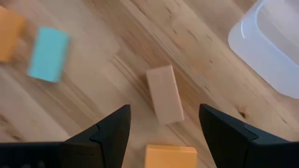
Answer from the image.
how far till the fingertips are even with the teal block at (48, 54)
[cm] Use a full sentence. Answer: Moving straight along its axis, the tool tip reaches the level of the teal block at (48, 54) after 8.4 cm.
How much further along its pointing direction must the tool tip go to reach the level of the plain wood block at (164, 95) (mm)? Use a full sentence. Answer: Counting only the direction the gripper points, the plain wood block at (164, 95) is ahead of the jaw tips by 60 mm.
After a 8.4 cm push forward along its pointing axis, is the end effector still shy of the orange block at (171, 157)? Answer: no
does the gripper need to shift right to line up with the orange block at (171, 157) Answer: yes
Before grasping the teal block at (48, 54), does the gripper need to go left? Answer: yes
